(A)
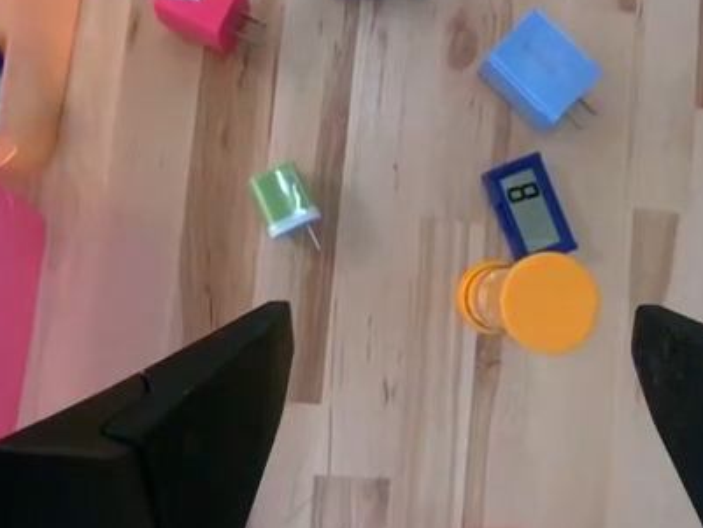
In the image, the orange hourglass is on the right.
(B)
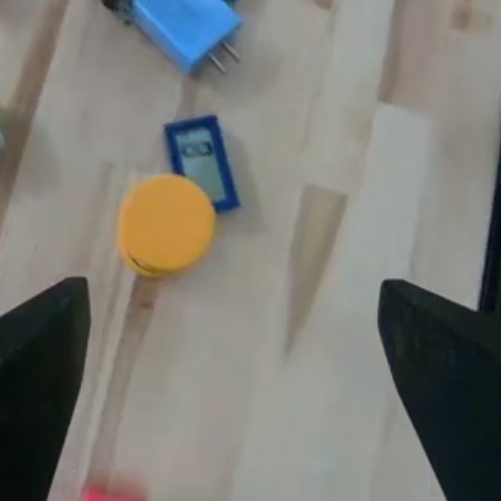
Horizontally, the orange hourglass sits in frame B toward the left.
